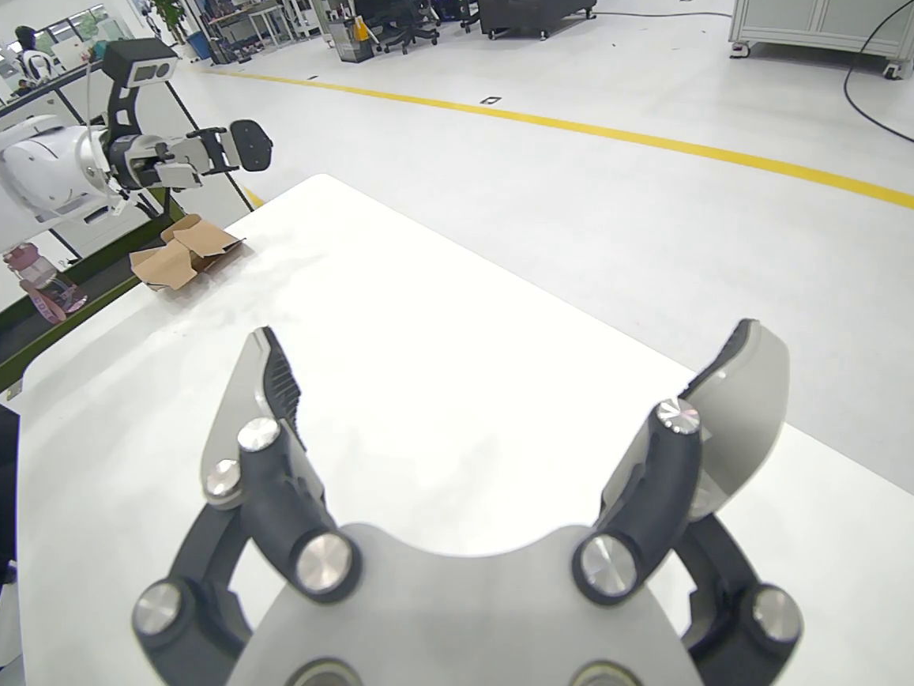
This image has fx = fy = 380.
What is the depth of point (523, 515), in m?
0.275
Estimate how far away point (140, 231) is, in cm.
97.1
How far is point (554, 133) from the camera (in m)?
2.084
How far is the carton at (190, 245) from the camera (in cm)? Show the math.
Physical size ≈ 13.0 cm
Edges: (142, 280), (217, 227)
Size in pixels = √((217 − 142)² + (280 − 227)²) = 92 px
Depth = focal length × physical size ÷ size in pixels = 380 × 13.0 ÷ 92 = 53.7 cm
